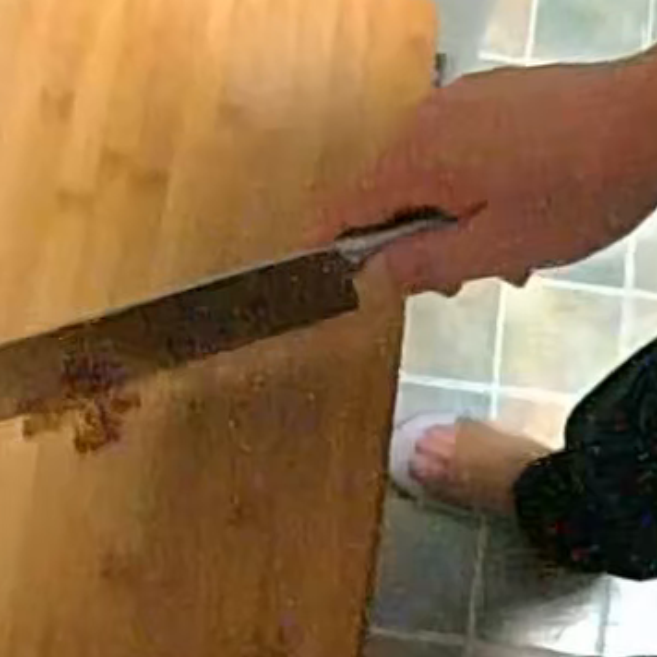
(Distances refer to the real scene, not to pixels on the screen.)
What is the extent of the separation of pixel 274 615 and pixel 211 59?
0.279 metres

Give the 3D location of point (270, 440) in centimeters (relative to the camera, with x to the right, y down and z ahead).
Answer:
(-2.7, 5.2, 54.8)

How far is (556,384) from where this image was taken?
1.481 m

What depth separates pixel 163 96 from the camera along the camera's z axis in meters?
0.602

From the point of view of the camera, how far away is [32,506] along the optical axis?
536 millimetres

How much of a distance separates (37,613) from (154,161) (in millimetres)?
225

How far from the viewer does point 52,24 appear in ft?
1.991

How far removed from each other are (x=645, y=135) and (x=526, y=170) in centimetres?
4.5

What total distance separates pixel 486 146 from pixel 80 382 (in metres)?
0.212

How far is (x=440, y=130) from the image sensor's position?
1.576ft

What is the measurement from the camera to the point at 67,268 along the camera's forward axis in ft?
1.840

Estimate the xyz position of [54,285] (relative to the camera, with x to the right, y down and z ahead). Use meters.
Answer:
(-0.128, -0.020, 0.557)

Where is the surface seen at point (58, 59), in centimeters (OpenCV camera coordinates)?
(-13.5, -13.3, 60.1)

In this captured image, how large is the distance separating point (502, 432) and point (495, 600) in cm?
19.4

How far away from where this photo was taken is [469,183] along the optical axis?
47.4cm

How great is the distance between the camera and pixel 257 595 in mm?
537

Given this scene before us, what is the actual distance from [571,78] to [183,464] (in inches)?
9.32

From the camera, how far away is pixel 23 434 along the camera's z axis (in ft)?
1.778
